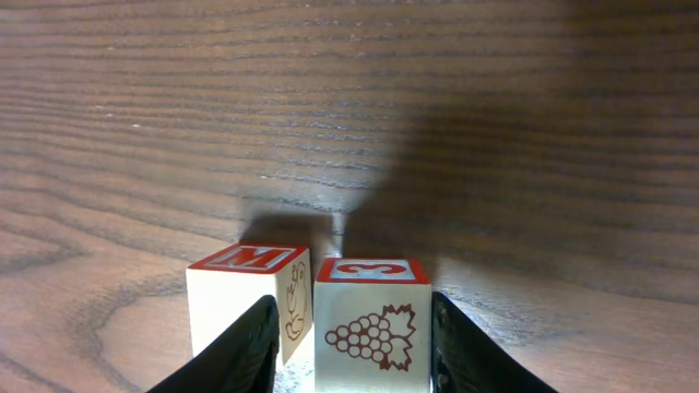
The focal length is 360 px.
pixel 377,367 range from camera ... 8.6 cm
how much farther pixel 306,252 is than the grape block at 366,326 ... 3.7 cm
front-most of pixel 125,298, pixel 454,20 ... Pixel 454,20
